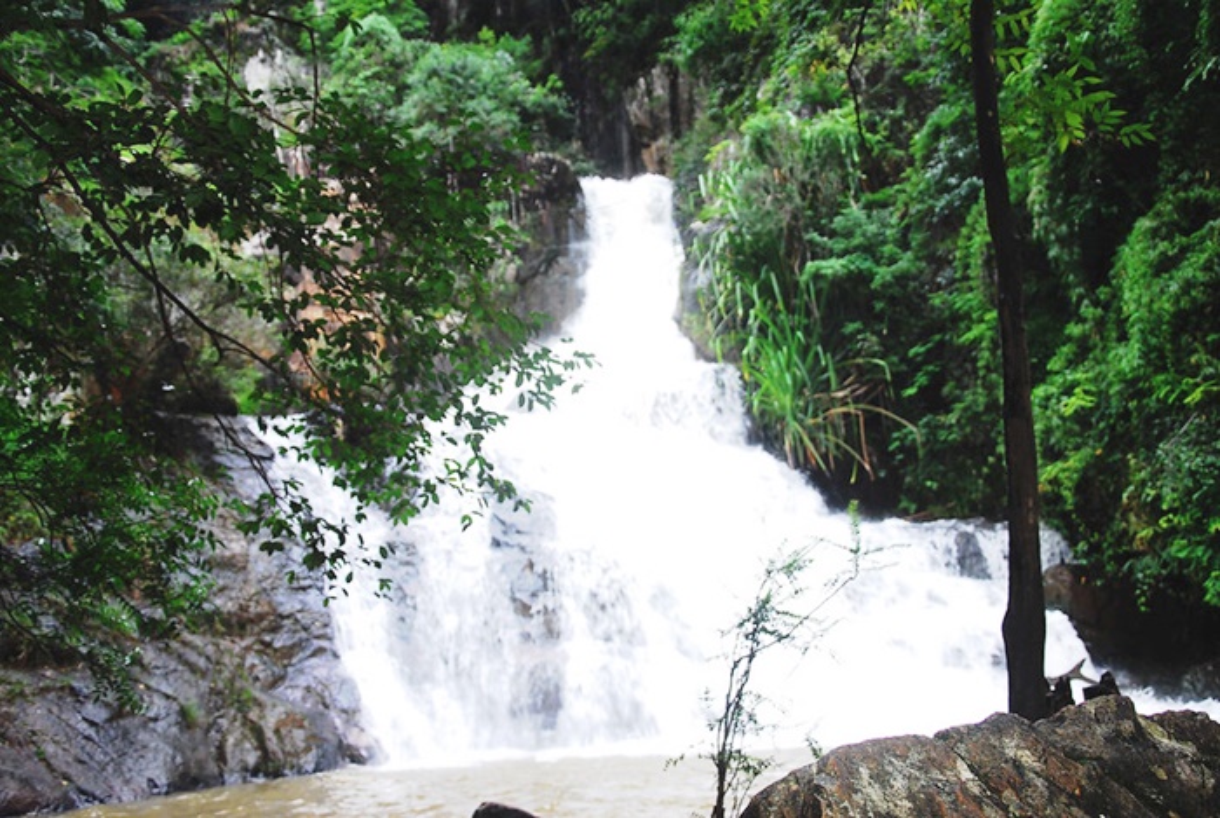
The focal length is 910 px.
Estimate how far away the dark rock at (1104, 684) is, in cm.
295.0
